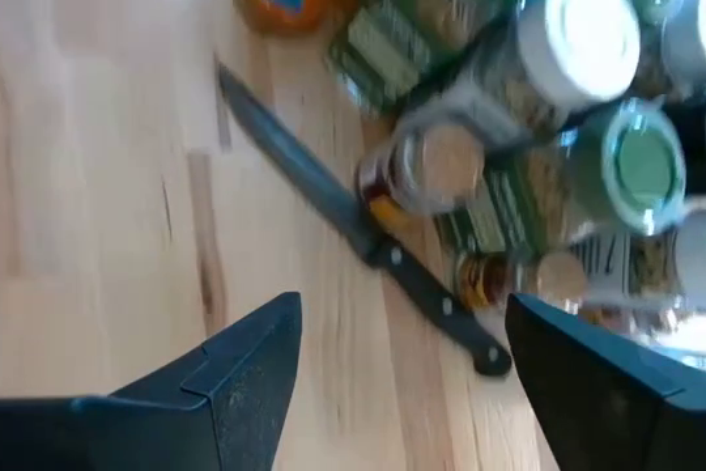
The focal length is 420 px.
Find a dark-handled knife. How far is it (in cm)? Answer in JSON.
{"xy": [377, 247], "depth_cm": 21.1}
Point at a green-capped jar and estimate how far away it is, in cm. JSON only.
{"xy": [598, 181], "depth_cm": 14.2}
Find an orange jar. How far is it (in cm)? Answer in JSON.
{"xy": [277, 21], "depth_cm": 19.8}
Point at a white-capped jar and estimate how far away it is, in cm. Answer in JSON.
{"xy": [696, 268], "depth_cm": 16.1}
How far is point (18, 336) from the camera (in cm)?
15.8
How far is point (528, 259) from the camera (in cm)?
19.2
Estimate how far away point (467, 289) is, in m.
0.223
